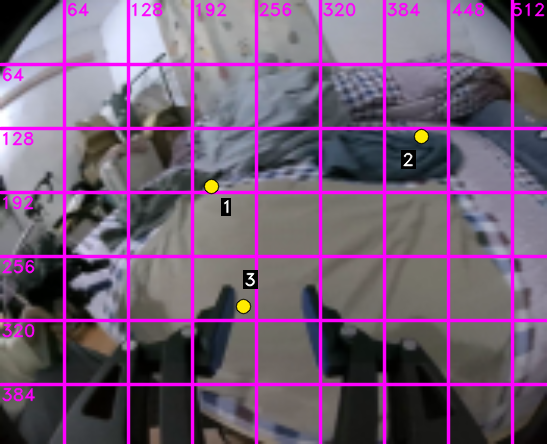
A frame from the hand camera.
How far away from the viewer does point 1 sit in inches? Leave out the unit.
22.2
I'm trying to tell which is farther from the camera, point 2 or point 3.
point 2
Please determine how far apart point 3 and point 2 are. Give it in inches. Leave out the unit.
20.1
